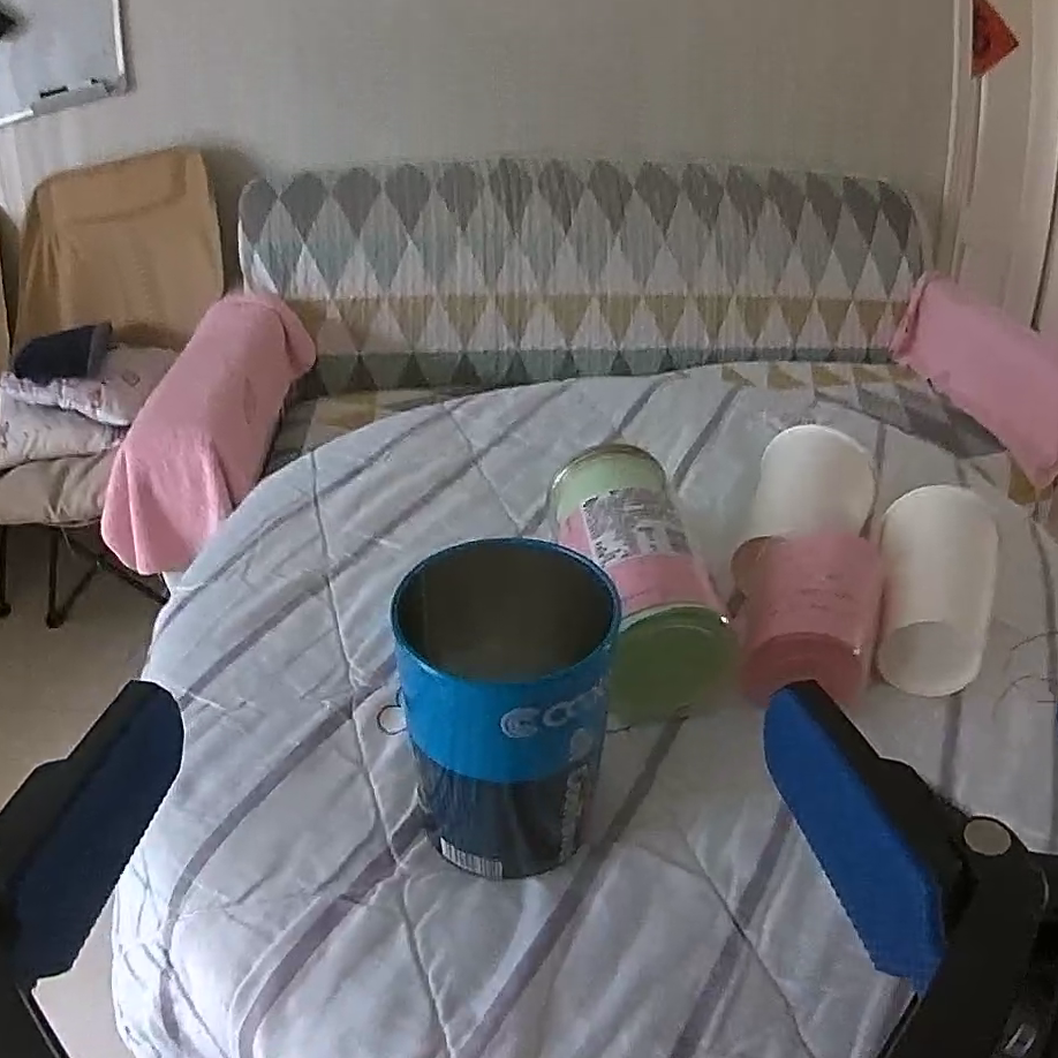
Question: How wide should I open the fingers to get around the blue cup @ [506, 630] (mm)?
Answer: 57

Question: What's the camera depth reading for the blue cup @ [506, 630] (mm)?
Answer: 235

